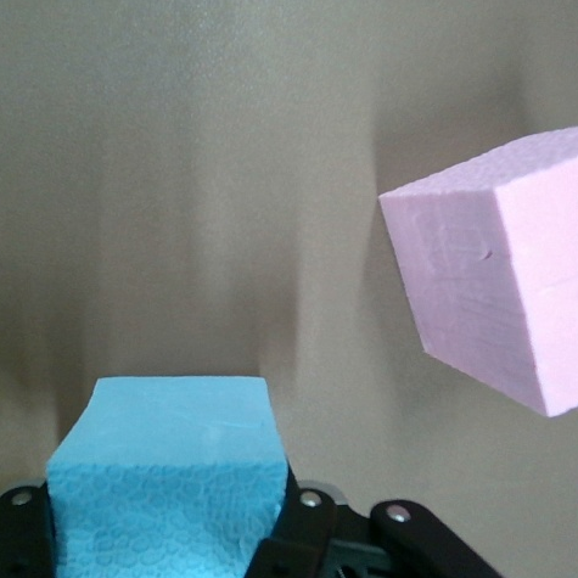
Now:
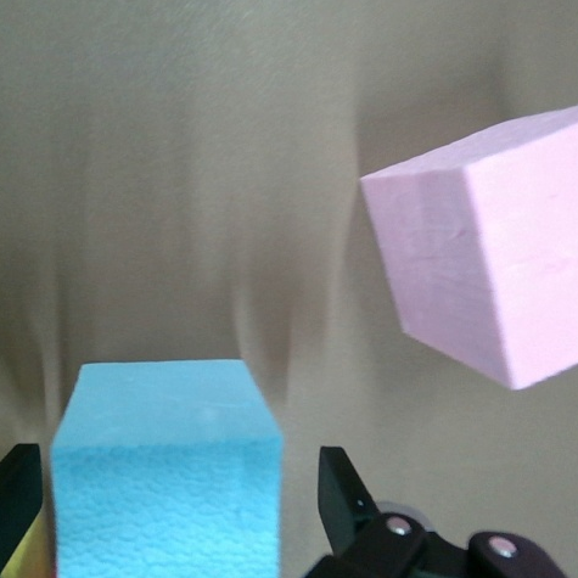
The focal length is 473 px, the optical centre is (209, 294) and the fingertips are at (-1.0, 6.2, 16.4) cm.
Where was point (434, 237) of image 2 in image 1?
[460, 258]
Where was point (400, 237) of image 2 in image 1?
[422, 257]
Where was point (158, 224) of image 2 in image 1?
[173, 246]
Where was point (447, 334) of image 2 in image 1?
[472, 356]
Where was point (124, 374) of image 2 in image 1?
[139, 388]
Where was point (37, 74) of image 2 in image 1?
[49, 97]
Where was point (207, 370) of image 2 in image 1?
[226, 389]
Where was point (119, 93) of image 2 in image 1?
[134, 113]
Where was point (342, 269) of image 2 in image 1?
[361, 288]
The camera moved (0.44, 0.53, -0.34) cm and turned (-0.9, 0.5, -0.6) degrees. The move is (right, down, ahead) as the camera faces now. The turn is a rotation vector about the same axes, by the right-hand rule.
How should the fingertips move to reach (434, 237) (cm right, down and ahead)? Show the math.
Same point in image 1: (460, 258)
Lens distortion: small
With the camera's turn undone = (460, 258) rotated by (0.9, -0.5, 0.6) degrees = (455, 253)
Parallax in x = 455 - 434 = 21 px
Pixels from centre = 455 - 209 = 246 px
Depth = (focal length × move right - pixels from centre × move ahead) / parallax = (473 × 0.44 - 246 × (-0.34)) / 21 = (208.12 - (-83.64)) / 21 = 291.76 / 21 = 13.9 cm
Right of the camera = (x - centre x) × depth / focal length = (434 - 209) × 13.9 / 473 = 6.6 cm
Down from the camera = (y - centre y) × depth / focal length = (237 - 294) × 13.9 / 473 = -1.7 cm
From the fingertips = (right, down, depth) - fingertips = (6.6, -1.7, 13.9) - (-1.0, 6.2, 16.4) = (7.6, -7.9, -2.5) cm
If I closed now, would that point be between the fingertips? no
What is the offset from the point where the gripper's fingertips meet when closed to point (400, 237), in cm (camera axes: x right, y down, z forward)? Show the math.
Same point in image 1: (422, 257)
Lens distortion: small
With the camera's turn undone = (422, 257) rotated by (0.9, -0.5, 0.6) degrees = (418, 252)
Parallax in x = 418 - 400 = 18 px
Pixels from centre = 418 - 209 = 209 px
Depth = (focal length × move right - pixels from centre × move ahead) / parallax = (473 × 0.44 - 209 × (-0.34)) / 18 = (208.12 - (-71.06)) / 18 = 279.18 / 18 = 15.5 cm
Right of the camera = (x - centre x) × depth / focal length = (400 - 209) × 15.5 / 473 = 6.3 cm
Down from the camera = (y - centre y) × depth / focal length = (237 - 294) × 15.5 / 473 = -1.9 cm
From the fingertips = (right, down, depth) - fingertips = (6.3, -1.9, 15.5) - (-1.0, 6.2, 16.4) = (7.3, -8.1, -0.9) cm
If I closed now, would that point be between the fingertips? no
